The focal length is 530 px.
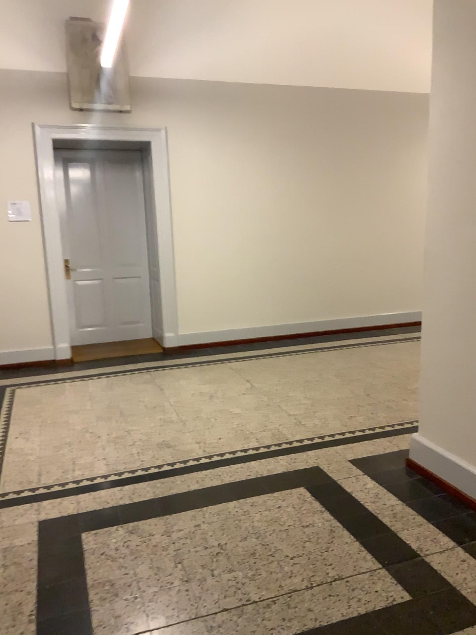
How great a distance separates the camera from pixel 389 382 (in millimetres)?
4797

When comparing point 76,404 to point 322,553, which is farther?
point 76,404

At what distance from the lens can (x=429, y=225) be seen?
9.53 feet

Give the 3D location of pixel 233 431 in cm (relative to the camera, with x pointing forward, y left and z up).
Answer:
(376, 3, -86)

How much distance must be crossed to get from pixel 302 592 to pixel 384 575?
1.20 ft

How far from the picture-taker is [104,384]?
4.89 metres

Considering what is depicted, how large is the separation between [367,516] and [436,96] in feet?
7.19

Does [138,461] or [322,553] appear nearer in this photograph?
[322,553]

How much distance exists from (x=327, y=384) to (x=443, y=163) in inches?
97.5

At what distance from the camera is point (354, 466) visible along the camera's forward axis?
3.20 m

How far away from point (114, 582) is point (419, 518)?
58.1 inches

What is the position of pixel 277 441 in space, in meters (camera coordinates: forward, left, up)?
(3.57, -0.27, -0.88)

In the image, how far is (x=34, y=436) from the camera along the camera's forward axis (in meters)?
3.76

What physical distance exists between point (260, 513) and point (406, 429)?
153cm

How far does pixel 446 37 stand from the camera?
2727 millimetres

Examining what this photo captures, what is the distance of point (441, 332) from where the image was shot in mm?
2902

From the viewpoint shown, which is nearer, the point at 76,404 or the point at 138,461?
the point at 138,461

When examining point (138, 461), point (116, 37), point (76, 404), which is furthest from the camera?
point (76, 404)

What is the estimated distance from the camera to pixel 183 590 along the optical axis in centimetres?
214

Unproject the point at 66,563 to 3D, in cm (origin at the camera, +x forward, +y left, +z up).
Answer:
(233, 75, -111)

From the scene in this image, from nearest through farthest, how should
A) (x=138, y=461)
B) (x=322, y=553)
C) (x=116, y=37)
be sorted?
1. (x=322, y=553)
2. (x=138, y=461)
3. (x=116, y=37)

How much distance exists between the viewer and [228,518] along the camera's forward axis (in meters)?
2.66

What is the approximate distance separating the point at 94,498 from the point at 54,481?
1.14ft
